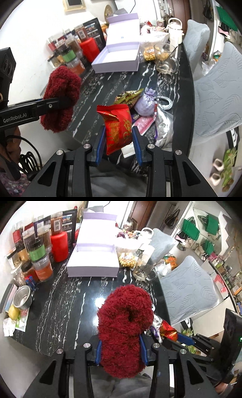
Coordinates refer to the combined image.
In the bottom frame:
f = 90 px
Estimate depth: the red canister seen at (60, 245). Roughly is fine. 31 cm
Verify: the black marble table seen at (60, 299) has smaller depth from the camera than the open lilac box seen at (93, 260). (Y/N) Y
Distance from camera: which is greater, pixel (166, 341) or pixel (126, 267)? Pixel (126, 267)
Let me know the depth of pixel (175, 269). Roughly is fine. 62 cm
